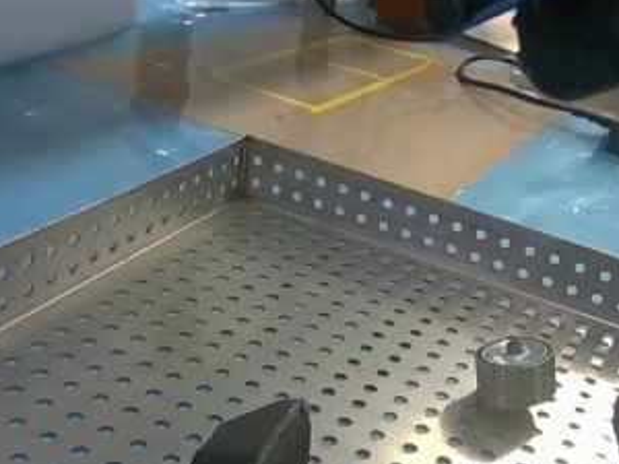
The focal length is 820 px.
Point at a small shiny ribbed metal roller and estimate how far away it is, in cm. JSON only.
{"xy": [516, 366], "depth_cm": 35.4}
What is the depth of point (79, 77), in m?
0.64
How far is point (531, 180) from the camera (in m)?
0.63
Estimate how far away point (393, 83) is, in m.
0.80
